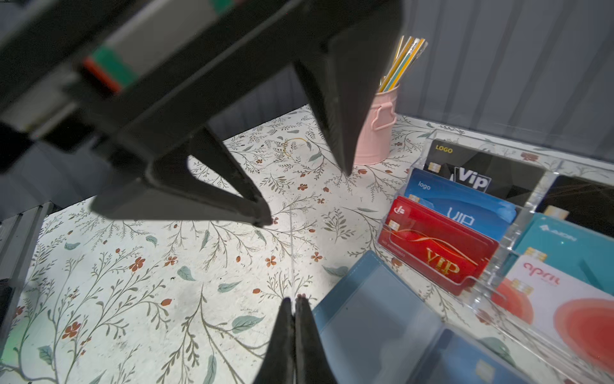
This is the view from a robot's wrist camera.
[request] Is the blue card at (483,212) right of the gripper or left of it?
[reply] Right!
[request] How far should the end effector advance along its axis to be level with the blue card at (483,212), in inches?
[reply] About 3.9 inches along the axis.
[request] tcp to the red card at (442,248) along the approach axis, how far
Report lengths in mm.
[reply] Around 97 millimetres to go.
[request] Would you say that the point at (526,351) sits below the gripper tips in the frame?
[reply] Yes.
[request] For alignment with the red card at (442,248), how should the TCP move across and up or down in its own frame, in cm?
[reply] It's 14.3 centimetres right and 5.5 centimetres down in the gripper's frame.
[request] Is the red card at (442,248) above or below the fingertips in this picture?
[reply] The red card at (442,248) appears above the fingertips in the picture.
